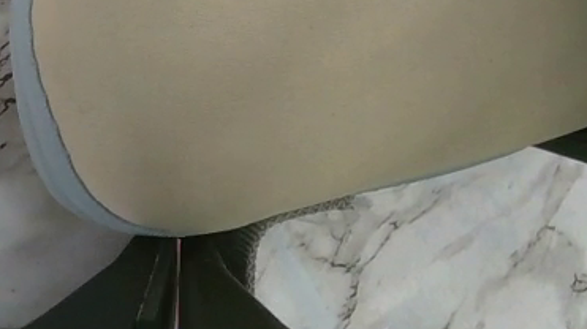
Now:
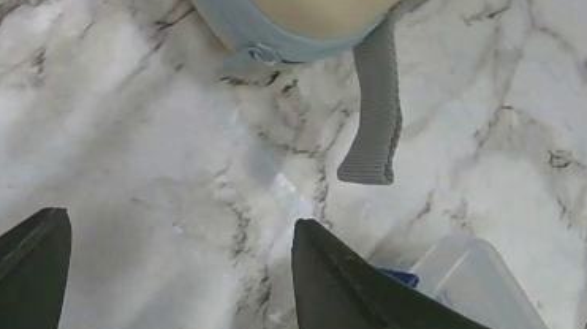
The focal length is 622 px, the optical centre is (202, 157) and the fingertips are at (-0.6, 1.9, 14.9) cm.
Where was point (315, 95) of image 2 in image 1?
[367, 204]
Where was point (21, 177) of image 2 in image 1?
[27, 281]
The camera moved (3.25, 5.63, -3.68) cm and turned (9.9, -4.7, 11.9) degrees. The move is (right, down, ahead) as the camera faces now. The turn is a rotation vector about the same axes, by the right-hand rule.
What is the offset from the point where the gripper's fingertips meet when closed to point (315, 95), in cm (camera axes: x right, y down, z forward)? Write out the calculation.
In image 1: (367, 204)
Lens distortion: small
Corrected for the turn = (367, 204) rotated by (-9.9, 4.7, -11.9) degrees = (445, 274)
Disparity in y = 274 − 95 = 179 px
Pixels from centre = 274 − 157 = 117 px
Depth = (focal length × move down − pixels from centre × move ahead) / disparity = (622 × 5.63 − 117 × (-3.68)) / 179 = (3501.86 − (-430.56)) / 179 = 3932.42 / 179 = 22.0 cm
Right of the camera = (x − centre x) × depth / focal length = (315 − 202) × 22.0 / 622 = 4.0 cm
Down from the camera = (y − centre y) × depth / focal length = (95 − 157) × 22.0 / 622 = -2.2 cm
Offset = (right, down, depth) − fingertips = (4.0, -2.2, 22.0) − (-0.6, 1.9, 14.9) = (4.6, -4.1, 7.1) cm
Would closing now pinch that exact spot? no
